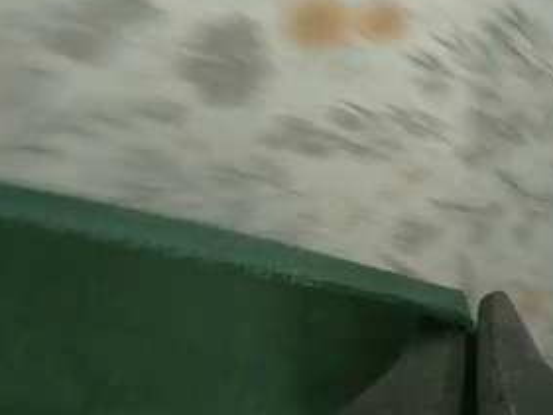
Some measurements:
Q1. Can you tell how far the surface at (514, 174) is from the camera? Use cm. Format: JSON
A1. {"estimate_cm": 46}

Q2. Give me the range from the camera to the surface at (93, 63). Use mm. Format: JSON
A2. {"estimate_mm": 558}

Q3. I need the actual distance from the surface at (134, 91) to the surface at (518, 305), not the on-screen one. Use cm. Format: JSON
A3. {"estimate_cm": 26}

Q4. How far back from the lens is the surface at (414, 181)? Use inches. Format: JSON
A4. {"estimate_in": 19}

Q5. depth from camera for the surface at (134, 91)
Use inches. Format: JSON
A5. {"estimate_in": 21}

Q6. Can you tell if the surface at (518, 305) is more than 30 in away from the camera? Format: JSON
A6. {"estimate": false}

